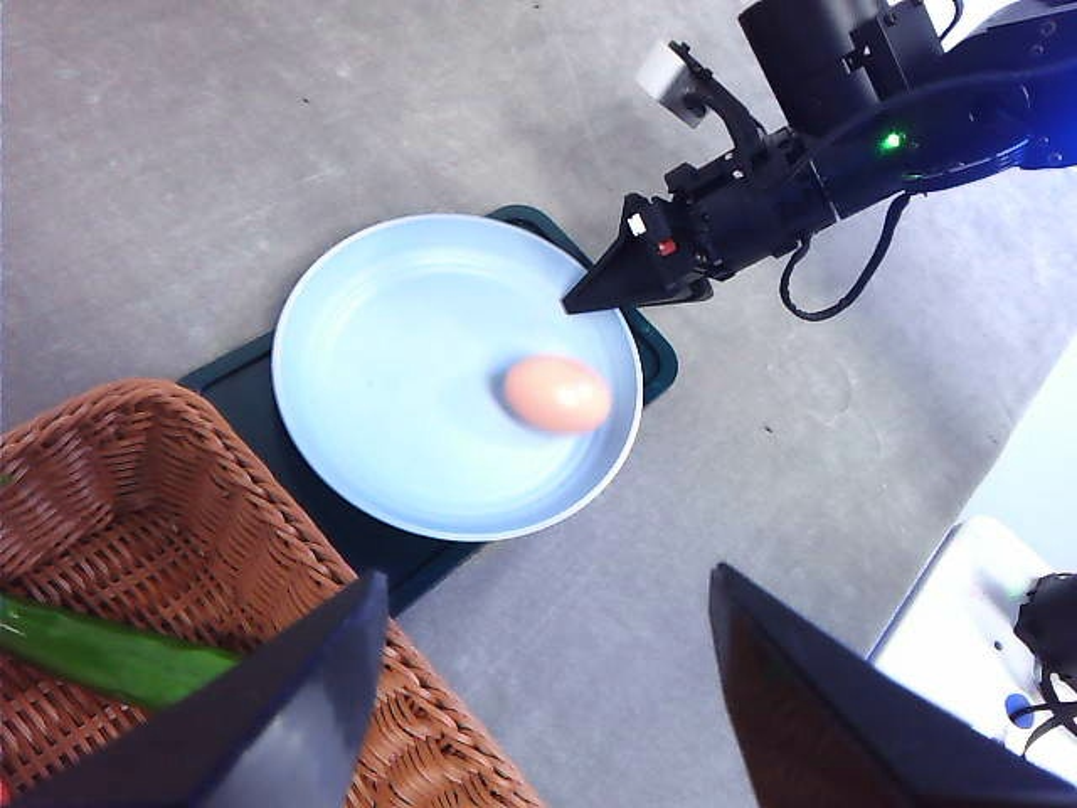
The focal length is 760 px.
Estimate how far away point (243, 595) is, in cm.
34.8
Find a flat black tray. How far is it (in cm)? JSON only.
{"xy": [423, 564], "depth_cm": 39.1}
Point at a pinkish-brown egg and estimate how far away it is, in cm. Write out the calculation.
Pixel: (556, 393)
Endpoints: (504, 394), (611, 394)
Apparent span = 611 − 504 = 107 px
True span ≈ 6.3 cm
Distance = focal length × true span / apparent span = 760 × 6.3 / 107 = 44.7 cm
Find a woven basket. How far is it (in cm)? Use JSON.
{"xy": [137, 539], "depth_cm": 35.4}
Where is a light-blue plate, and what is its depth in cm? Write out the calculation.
Pixel: (406, 372)
Endpoints: (271, 377), (641, 377)
Apparent span = 641 − 271 = 370 px
True span ≈ 20.5 cm
Distance = focal length × true span / apparent span = 760 × 20.5 / 370 = 42.1 cm
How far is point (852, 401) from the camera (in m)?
0.537
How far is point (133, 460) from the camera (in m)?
0.341
